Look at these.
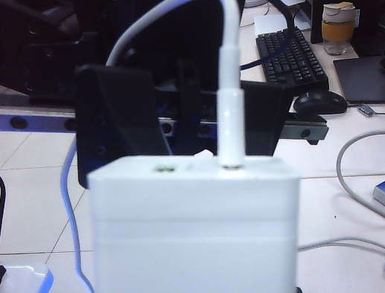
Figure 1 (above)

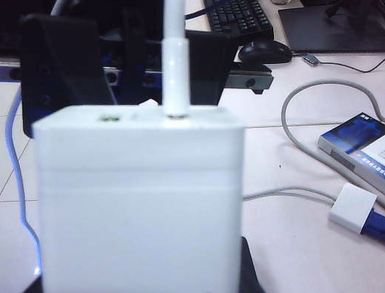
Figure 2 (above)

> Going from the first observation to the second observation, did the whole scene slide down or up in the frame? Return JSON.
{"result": "up"}
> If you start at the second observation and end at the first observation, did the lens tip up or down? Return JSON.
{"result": "up"}
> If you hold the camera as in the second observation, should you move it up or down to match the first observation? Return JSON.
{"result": "up"}
